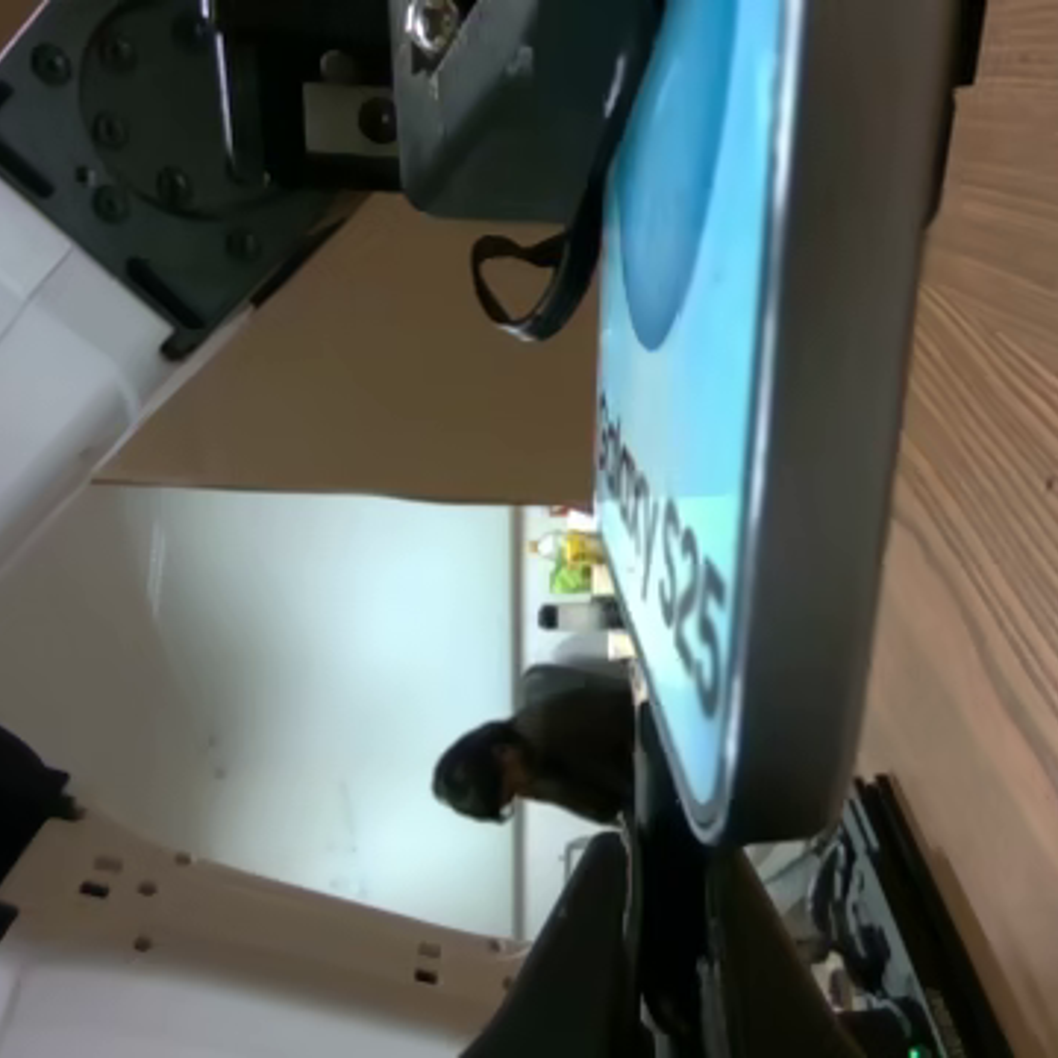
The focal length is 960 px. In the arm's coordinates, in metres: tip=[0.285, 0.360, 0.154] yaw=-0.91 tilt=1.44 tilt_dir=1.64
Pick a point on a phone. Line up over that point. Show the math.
Phone: pixel (800, 351)
Spot straight below the gripper: right of the image
Gap right in the image ≈ 0.058 m (as if seen from straight overhead; perspective puts the point's pixel left of the landing spot)
Gap up in the image ≈ 0.034 m
Image right, in the arm's axes = (cos(yaw), sin(yaw)) = (cos(-0.91), sin(-0.91)) = (0.614, -0.790)
Image up, in the arm's axes = (-sin(yaw), cos(yaw)) = (0.790, 0.614)
Move = gap right × image right + gap up × image up = 0.058 × (0.614, -0.790) + 0.034 × (0.790, 0.614) = (0.062, -0.025) m
New position = tip + move = (0.285, 0.360) + (0.062, -0.025) = (0.347, 0.335) m
Distance to move = √(0.062² + (-0.025)²) = 0.067 m
Lined up before moving (within 0.02 m)? 0.067 ≥ 0.02, so no
